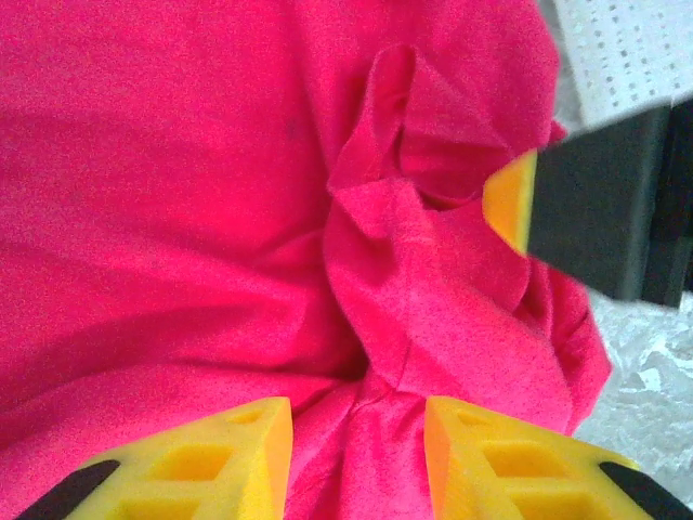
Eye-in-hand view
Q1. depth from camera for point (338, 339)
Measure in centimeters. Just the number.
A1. 20.0

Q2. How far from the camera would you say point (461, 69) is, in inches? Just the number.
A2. 9.6

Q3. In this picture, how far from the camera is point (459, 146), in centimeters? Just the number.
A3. 22.0

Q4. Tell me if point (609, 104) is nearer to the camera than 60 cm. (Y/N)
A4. Y

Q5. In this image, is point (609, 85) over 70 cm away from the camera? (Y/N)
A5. N

